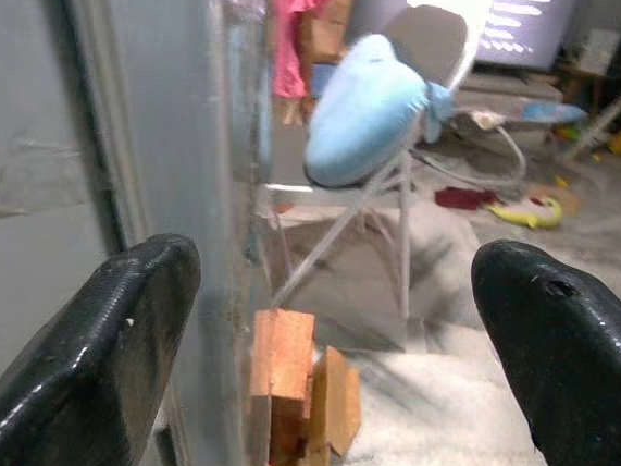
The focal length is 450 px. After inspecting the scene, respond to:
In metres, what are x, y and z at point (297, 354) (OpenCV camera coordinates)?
(-0.025, 0.228, 0.833)

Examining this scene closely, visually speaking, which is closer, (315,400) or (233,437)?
(233,437)

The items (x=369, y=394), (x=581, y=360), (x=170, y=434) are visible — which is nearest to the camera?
(x=581, y=360)

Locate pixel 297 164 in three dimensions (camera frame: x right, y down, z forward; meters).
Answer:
(-0.030, -0.150, 0.980)

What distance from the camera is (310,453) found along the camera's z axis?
0.831 meters

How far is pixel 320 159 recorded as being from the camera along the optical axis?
889 millimetres

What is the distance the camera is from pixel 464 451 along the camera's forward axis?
0.901 m

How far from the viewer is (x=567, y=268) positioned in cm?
7.9

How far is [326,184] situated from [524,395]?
0.825 m

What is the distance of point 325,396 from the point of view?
0.887 m

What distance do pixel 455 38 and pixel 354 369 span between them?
0.736 metres

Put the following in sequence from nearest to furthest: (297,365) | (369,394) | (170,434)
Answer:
(170,434) → (297,365) → (369,394)

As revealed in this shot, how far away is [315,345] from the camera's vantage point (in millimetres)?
1076

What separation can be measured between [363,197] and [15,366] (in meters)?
0.895

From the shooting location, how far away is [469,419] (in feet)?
3.152

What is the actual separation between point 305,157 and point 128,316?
896mm

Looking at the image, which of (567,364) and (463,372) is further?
(463,372)

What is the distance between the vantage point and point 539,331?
0.077m

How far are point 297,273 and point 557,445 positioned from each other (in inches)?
37.21

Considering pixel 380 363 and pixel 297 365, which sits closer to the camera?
pixel 297 365

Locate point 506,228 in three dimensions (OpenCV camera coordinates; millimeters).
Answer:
(701, -18, 1594)

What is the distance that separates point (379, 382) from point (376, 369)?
34 millimetres

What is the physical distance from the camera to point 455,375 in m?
1.049
